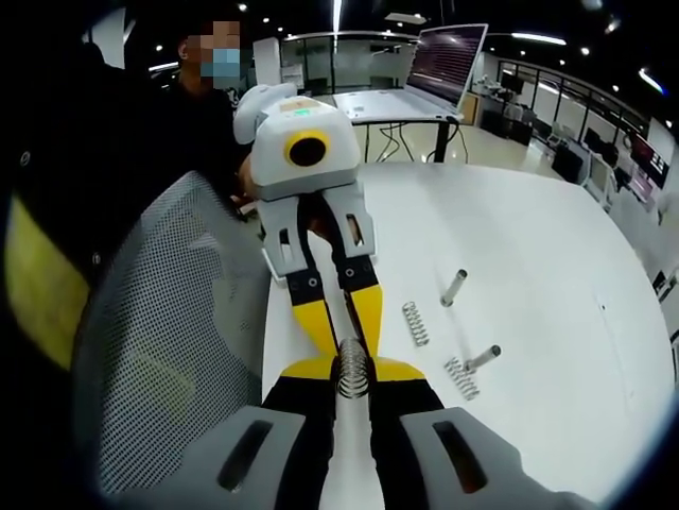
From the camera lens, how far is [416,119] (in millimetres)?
376

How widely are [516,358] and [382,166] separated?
0.475 metres

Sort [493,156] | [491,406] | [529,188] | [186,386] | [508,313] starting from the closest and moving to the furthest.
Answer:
[186,386]
[491,406]
[508,313]
[529,188]
[493,156]

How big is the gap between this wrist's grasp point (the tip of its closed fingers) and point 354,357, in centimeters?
0.3

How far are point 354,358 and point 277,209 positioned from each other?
4.37 inches

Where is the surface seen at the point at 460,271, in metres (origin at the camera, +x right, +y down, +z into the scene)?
(0.119, 0.012, 0.217)

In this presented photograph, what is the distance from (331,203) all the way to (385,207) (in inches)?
9.80

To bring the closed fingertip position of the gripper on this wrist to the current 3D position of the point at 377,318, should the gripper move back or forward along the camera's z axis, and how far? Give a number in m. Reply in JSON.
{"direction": "forward", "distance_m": 0.022}

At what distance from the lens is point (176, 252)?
180mm

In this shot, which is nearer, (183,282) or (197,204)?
(183,282)

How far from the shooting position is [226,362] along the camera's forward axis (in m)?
0.199

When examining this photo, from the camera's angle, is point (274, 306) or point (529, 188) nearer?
point (274, 306)

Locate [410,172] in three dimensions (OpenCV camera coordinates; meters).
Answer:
(0.142, -0.201, 0.480)

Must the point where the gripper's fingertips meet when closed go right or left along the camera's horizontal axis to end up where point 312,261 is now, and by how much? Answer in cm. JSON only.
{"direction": "left", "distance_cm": 2.9}

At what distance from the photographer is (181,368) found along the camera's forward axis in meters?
0.146

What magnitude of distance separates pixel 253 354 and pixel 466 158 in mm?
2941

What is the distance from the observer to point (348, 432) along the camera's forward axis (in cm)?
16.8

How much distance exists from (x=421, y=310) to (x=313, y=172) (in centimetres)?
20.3

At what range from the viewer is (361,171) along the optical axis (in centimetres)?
48.6

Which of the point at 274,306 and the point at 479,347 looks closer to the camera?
the point at 479,347

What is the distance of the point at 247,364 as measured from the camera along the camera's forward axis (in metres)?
0.226

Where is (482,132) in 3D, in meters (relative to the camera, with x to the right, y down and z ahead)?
(2.654, -2.530, 3.363)

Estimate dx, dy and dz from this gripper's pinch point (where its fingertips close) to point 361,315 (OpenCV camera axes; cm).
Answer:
(0.4, -2.5, 2.1)

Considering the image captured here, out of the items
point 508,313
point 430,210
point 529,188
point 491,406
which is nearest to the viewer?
point 491,406

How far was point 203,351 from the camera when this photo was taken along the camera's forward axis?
0.177 m

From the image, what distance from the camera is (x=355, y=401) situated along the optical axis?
19.0 centimetres

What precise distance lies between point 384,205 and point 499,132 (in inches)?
196.51
